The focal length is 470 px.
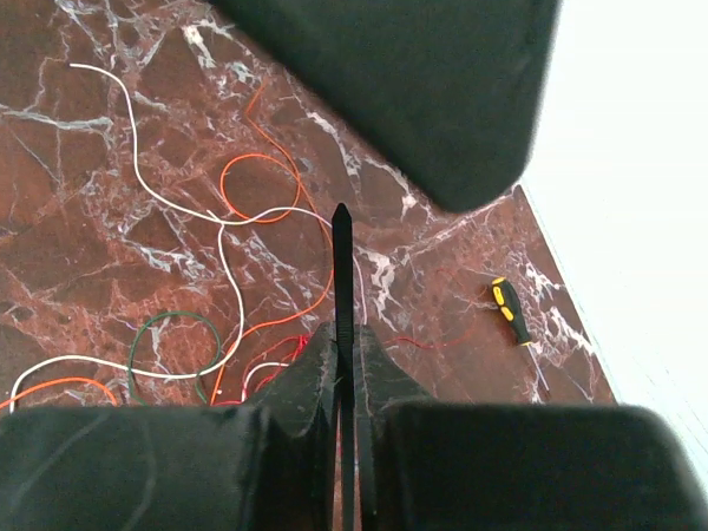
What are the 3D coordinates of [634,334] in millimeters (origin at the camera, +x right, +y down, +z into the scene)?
(364, 90, 597)

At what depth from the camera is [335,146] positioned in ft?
1.675

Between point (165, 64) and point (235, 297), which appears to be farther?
point (165, 64)

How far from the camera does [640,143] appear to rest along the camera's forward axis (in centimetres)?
54.8

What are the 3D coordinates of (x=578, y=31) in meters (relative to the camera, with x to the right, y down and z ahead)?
(0.280, -0.292, 0.578)

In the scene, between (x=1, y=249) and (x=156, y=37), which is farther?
(x=156, y=37)

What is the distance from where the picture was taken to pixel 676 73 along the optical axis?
507 mm

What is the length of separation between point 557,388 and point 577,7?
0.471 metres

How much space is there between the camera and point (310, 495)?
0.057m

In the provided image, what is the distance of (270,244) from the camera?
433 millimetres

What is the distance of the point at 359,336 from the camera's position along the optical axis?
0.407 feet

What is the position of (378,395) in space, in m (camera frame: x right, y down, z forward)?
(0.004, 0.024, 0.084)

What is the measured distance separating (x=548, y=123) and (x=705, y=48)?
0.597ft

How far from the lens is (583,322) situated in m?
0.629

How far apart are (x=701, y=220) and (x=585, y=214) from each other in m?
0.130

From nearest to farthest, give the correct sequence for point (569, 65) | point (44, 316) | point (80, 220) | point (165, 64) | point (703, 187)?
point (44, 316)
point (80, 220)
point (165, 64)
point (703, 187)
point (569, 65)

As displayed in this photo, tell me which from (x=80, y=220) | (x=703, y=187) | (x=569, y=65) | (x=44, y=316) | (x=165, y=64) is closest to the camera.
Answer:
(x=44, y=316)

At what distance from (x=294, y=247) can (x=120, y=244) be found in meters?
0.150

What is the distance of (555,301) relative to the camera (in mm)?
614

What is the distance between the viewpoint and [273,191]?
0.453 meters

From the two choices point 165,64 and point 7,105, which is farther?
point 165,64

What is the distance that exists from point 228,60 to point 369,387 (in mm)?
472

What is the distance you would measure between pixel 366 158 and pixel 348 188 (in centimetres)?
5.0
